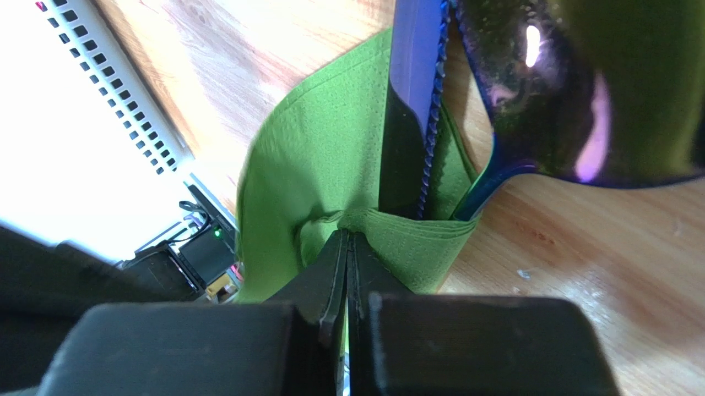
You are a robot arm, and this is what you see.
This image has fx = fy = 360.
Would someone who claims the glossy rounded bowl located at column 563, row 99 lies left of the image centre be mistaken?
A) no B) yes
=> B
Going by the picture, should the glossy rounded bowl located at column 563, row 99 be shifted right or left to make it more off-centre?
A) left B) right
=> B
